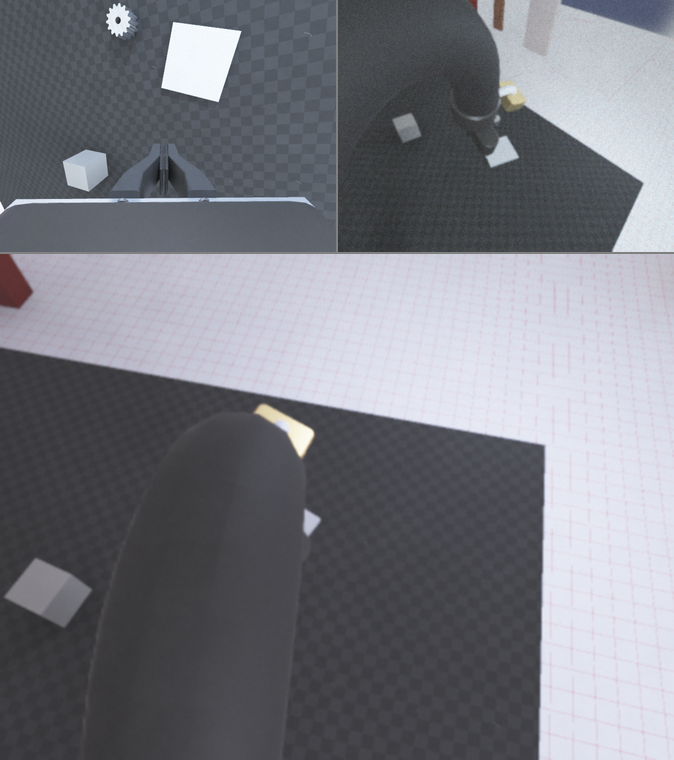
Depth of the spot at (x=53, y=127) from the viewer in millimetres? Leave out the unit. 317
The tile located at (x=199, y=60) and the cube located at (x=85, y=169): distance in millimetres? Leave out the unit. 240
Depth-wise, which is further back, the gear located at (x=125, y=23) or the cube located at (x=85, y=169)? cube
